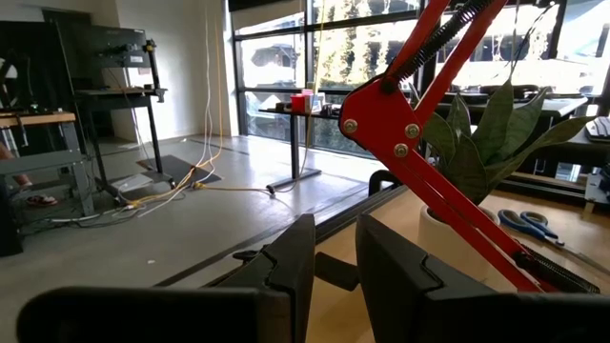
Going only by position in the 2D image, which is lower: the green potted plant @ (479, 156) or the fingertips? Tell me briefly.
The fingertips are lower in the 2D image.
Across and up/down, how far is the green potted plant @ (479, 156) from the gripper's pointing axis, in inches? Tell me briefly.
It's 7.6 inches right and 1.9 inches down.
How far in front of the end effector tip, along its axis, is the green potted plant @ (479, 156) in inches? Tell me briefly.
10.1 inches along the approach axis.
